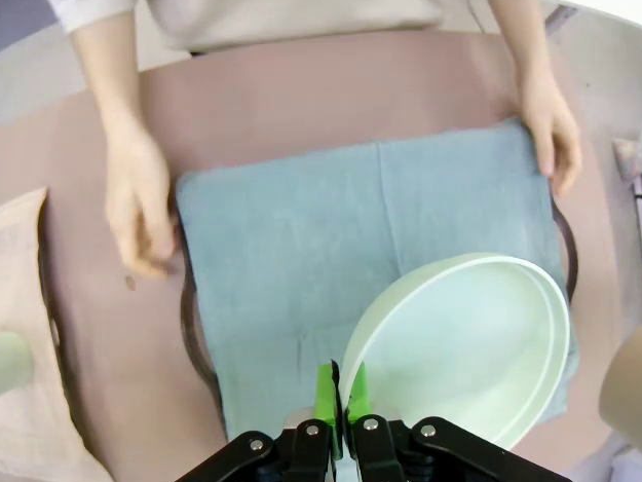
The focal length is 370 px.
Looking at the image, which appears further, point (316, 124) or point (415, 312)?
point (316, 124)

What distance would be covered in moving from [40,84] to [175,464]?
4.701 ft

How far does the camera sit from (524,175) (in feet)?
1.25

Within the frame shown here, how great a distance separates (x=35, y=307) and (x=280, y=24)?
40.6cm

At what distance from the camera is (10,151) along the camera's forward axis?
31.4 cm

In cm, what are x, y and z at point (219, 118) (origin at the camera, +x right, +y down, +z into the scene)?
(-10.5, -12.7, 36.3)

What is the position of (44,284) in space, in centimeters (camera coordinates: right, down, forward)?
(-29.2, 4.4, 31.6)

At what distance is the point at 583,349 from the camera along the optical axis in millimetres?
409

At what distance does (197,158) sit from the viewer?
356mm

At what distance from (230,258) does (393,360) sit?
8.99 inches

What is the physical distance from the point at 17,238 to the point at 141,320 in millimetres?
172

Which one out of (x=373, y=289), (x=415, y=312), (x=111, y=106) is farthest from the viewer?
(x=373, y=289)

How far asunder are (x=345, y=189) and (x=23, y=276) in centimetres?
35.9

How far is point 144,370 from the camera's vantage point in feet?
1.09

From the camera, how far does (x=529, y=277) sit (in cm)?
15.0

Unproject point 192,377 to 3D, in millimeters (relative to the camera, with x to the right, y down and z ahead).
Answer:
(-128, 136, 340)

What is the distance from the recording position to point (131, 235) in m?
0.30

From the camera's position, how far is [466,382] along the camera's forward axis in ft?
0.55

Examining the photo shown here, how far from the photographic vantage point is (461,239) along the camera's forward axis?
0.38m

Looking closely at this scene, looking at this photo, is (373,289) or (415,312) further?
(373,289)

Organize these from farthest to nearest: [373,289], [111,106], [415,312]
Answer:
[373,289], [111,106], [415,312]

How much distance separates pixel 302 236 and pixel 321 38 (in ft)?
0.77
